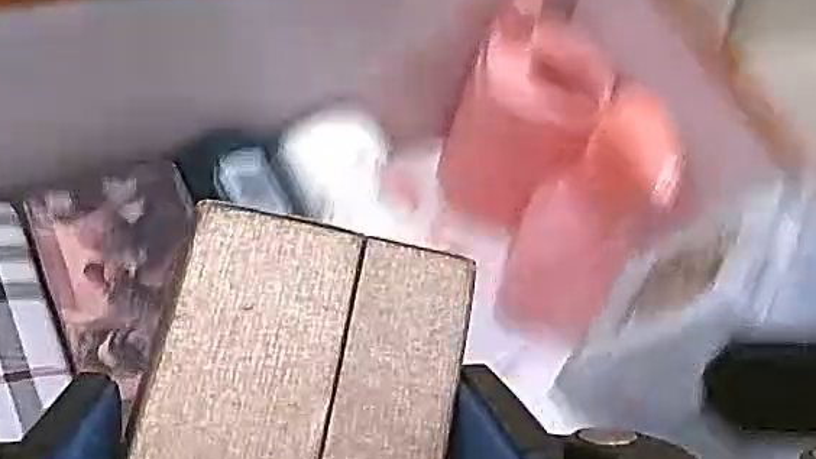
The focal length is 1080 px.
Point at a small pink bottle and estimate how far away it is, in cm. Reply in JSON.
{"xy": [596, 212], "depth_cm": 34.6}
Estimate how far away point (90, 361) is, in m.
0.35
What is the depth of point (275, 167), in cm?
41.3
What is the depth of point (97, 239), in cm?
38.0
